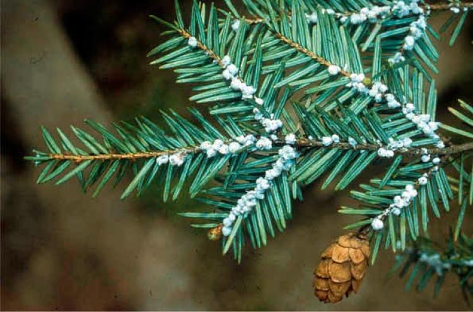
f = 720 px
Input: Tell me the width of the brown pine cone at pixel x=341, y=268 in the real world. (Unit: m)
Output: 0.012
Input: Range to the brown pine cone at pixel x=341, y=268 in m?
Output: 0.178
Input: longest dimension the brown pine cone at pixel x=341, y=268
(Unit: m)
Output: 0.019
